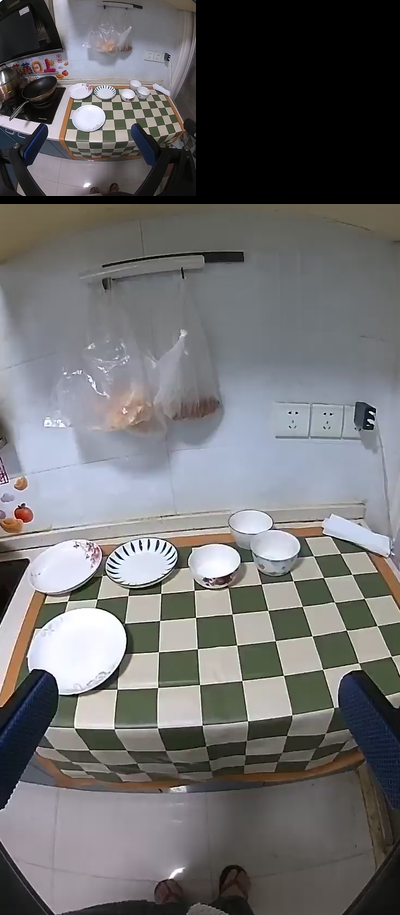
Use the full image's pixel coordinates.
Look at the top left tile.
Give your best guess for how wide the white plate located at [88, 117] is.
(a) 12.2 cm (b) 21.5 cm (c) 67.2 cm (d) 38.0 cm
b

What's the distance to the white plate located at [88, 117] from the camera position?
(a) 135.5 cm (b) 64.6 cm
b

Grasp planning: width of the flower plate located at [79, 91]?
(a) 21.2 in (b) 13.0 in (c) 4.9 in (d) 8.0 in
d

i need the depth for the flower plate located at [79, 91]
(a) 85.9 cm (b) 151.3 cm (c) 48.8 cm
a

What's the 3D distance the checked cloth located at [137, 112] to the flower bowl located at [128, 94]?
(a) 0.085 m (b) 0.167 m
b

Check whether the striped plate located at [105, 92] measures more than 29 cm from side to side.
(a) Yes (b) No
b

